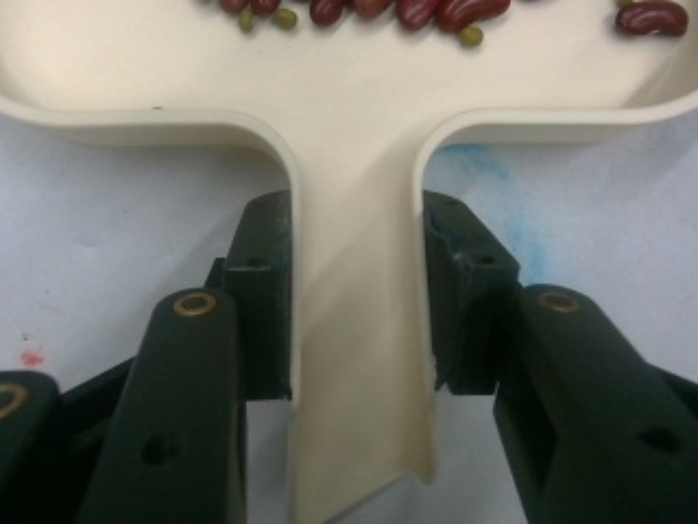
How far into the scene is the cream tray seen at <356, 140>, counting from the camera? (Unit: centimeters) About 10.3 centimeters.
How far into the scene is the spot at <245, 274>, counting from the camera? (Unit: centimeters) About 6.8 centimeters.
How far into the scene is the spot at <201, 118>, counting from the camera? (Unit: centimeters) About 8.3 centimeters.
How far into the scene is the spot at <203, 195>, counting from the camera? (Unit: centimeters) About 10.9 centimeters.
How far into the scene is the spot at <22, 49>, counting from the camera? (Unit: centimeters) About 10.0 centimeters.
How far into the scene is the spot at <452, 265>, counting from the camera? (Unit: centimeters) About 7.4 centimeters.
